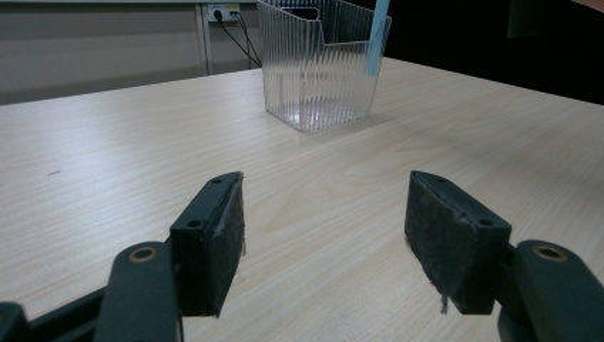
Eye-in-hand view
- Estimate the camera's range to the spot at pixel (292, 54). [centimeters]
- Roughly 28.4 cm from the viewpoint.
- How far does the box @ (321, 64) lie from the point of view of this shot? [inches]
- Roughly 11.1 in.
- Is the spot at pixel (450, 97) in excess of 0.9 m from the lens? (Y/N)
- N
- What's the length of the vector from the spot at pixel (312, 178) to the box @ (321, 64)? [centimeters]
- It comes to 11.1 cm.
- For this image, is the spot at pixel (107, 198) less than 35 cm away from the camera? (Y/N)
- Y
